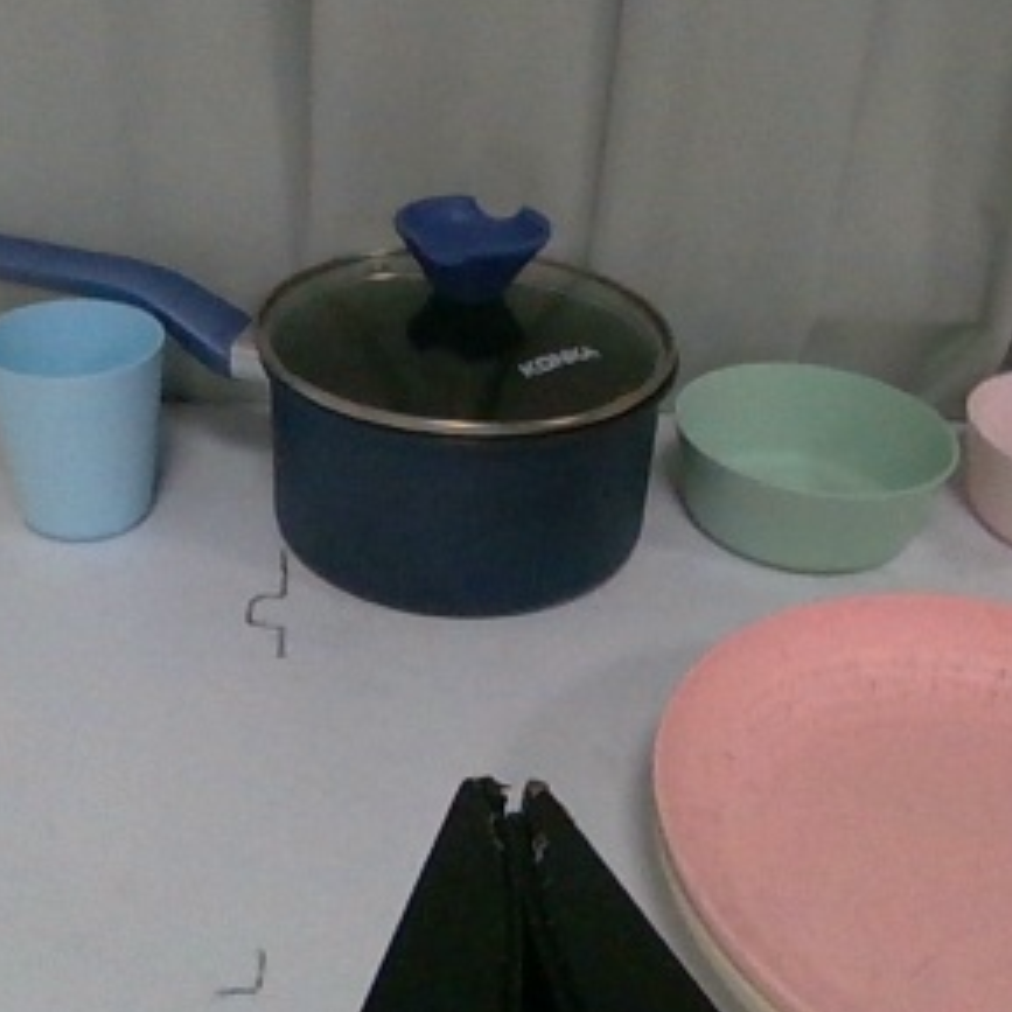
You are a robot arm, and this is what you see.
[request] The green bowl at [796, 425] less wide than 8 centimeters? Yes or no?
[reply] No
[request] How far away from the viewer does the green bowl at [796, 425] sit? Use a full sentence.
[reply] As far as I can tell, the green bowl at [796, 425] is 65.1 centimeters from the camera.
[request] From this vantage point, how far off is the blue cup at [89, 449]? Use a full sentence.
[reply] The blue cup at [89, 449] appears at a camera distance of 56.9 centimeters.
